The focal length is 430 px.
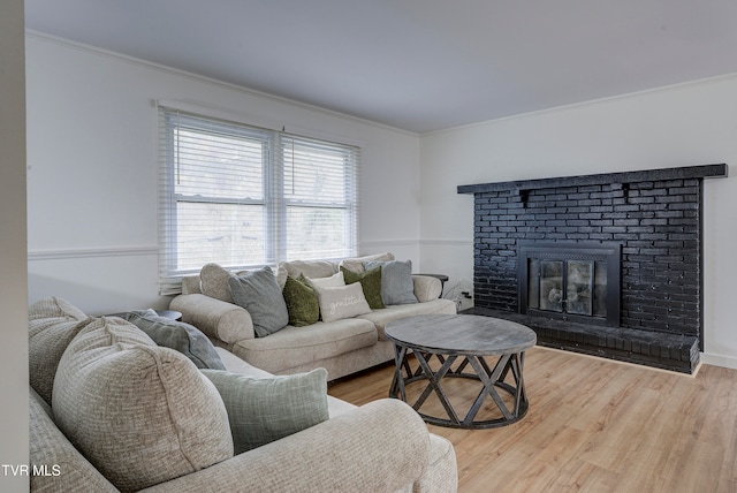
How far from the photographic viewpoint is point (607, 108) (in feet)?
13.6

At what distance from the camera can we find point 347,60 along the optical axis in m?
3.17

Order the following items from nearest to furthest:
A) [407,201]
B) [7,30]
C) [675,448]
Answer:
1. [7,30]
2. [675,448]
3. [407,201]

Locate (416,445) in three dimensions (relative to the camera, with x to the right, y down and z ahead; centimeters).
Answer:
(13, 53, 116)

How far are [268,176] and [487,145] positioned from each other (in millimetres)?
2575

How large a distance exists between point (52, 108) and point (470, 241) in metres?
4.15

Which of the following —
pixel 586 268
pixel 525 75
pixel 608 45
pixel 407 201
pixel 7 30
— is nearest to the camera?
pixel 7 30

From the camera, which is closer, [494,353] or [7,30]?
[7,30]

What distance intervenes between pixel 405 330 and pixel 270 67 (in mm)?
2209

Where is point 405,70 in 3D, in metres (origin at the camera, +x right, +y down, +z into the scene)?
(0.29, -1.37, 3.38)

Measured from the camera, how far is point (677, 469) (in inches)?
82.0

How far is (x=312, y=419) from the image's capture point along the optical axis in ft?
3.68

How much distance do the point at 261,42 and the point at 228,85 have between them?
0.97m

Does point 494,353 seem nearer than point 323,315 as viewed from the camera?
Yes

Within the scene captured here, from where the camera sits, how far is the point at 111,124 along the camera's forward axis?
3.07 meters

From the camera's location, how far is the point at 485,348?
2461mm

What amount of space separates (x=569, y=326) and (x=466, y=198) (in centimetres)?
190

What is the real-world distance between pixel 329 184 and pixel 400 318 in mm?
1826

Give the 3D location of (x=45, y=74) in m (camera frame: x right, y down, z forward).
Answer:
(-2.09, -1.11, 2.80)

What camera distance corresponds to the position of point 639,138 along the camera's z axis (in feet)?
13.1

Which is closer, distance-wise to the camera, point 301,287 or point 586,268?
point 301,287

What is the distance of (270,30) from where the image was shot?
8.83ft

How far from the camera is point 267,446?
998 millimetres
